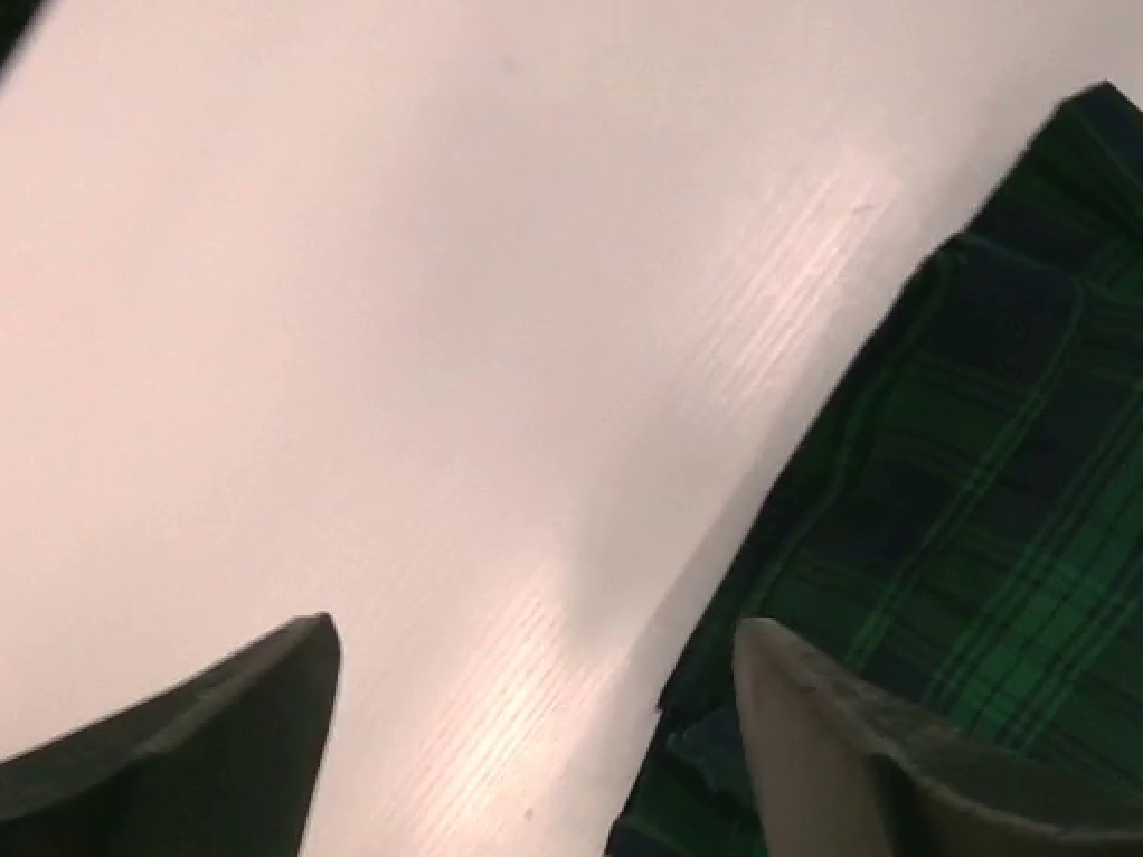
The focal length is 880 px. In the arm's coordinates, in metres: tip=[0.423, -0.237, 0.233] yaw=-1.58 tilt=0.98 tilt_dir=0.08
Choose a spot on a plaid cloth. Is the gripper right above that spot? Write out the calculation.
Plaid cloth: at (1016, 524)
Going straight down, the gripper lands at: (631, 625)
Offset right in the picture ~ 0.138 m
Offset up in the picture ~ 0.034 m
Picture right, in the arm's axes = (cos(yaw), sin(yaw)) = (cos(-1.58), sin(-1.58)) = (-0.009, -1.000)
Picture up, in the arm's axes = (-sin(yaw), cos(yaw)) = (1.000, -0.009)
Move = offset right * picture right + offset up * picture up = 0.138 * (-0.009, -1.000) + 0.034 * (1.000, -0.009) = (0.033, -0.138) m
Goal = tip + move = (0.423, -0.237) + (0.033, -0.138) = (0.456, -0.375) m
Distance to move = sqrt(0.033**2 + (-0.138)**2) = 0.142 m
Lined up (within 0.02 m)? 0.142 >= 0.02, so no
